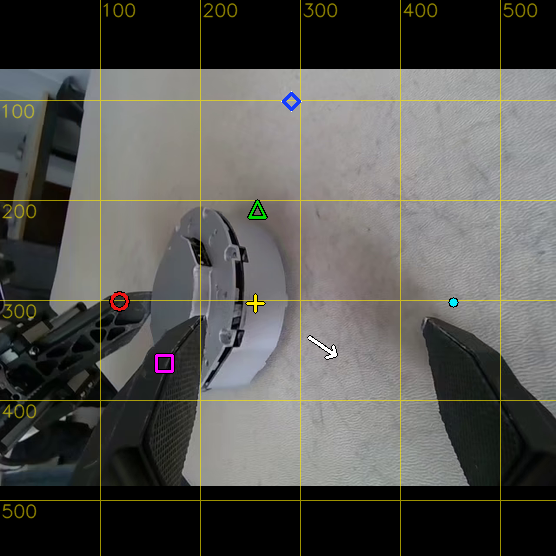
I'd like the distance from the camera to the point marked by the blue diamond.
17.2 centimetres

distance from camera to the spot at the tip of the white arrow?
12.9 centimetres

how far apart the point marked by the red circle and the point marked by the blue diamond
13.7 centimetres

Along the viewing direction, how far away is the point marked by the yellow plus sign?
13.5 centimetres

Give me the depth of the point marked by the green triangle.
18.0 centimetres

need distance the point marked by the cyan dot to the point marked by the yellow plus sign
6.9 centimetres

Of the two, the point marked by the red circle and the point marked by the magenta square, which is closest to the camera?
the point marked by the magenta square

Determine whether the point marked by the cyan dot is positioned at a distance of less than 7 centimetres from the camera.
no

